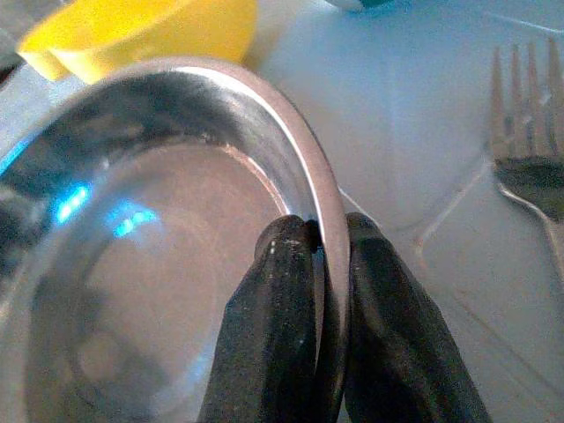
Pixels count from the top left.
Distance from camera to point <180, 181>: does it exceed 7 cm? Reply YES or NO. YES.
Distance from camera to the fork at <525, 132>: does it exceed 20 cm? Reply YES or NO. NO.
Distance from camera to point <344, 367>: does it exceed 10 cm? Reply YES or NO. NO.
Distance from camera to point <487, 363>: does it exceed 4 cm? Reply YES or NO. YES.
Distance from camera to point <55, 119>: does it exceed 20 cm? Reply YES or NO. NO.
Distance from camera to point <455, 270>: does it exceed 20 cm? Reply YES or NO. NO.
